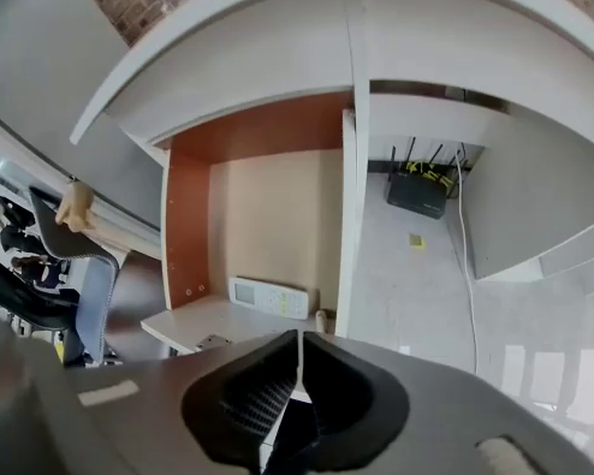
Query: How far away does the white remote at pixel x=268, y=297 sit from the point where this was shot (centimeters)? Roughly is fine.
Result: 29 cm.
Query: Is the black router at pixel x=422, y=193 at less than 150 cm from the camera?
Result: Yes.
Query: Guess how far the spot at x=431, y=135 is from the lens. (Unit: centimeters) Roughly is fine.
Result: 46 cm.
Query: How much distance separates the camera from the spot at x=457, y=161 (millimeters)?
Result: 535 mm.
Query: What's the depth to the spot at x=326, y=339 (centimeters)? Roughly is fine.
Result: 9 cm.
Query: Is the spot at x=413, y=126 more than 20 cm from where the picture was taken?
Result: Yes.
